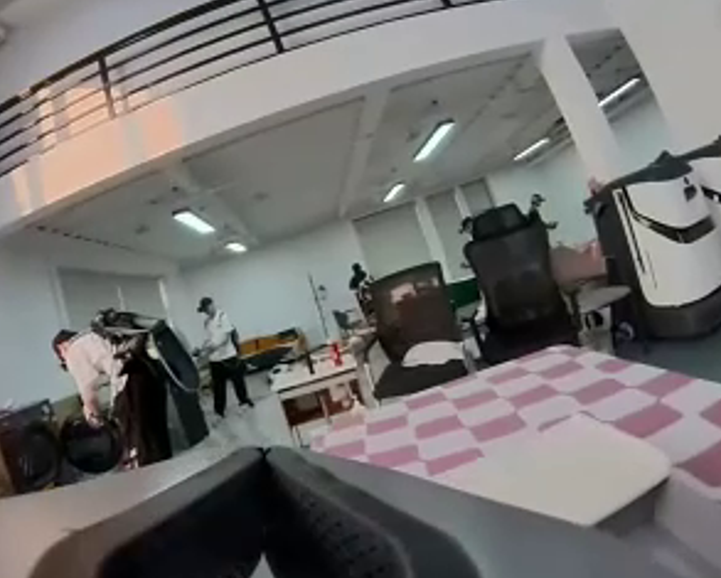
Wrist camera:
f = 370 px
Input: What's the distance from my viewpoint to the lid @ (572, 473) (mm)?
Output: It's about 316 mm away.
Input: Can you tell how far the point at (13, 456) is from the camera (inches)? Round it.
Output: Looks like 62 in.
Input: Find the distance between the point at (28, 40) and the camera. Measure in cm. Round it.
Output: It's 242 cm away.
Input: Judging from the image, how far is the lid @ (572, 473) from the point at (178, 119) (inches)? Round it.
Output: That's roughly 117 in.
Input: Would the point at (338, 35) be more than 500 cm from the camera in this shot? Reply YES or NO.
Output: NO
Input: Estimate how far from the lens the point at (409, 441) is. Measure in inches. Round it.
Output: About 25 in.
